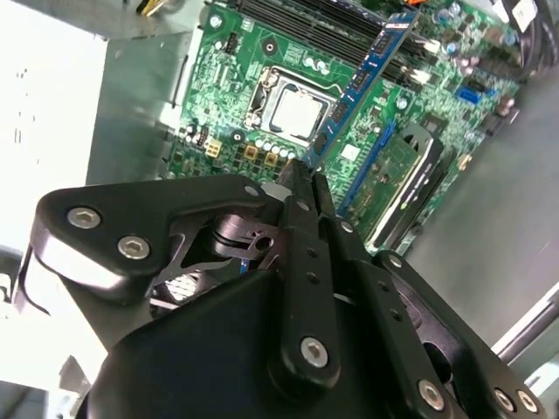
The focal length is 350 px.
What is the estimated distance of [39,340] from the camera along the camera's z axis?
1.401 feet

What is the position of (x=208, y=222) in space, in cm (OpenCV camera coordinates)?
(-2.2, 0.5, 10.7)

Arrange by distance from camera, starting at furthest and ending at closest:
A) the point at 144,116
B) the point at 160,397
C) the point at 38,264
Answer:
the point at 144,116
the point at 38,264
the point at 160,397

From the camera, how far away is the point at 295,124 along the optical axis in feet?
0.920

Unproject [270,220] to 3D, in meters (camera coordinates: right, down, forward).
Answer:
(-0.003, 0.005, 0.125)

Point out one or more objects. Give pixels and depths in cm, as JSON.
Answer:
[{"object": "table", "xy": [44, 105], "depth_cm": 14.0}, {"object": "processor socket", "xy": [297, 115], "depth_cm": 27.7}]

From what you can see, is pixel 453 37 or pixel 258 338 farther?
pixel 453 37

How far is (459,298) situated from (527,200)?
0.285ft

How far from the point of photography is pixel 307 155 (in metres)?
0.185

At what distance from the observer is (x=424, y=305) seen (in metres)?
0.107

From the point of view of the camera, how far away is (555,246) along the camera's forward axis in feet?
0.670

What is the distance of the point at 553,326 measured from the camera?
0.587 feet

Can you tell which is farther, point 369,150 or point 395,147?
point 369,150

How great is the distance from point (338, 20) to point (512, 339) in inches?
9.12

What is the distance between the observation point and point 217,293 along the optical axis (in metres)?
0.078

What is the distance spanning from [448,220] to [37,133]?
30.3 cm

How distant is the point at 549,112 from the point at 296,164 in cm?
20.2

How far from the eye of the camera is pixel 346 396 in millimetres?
67
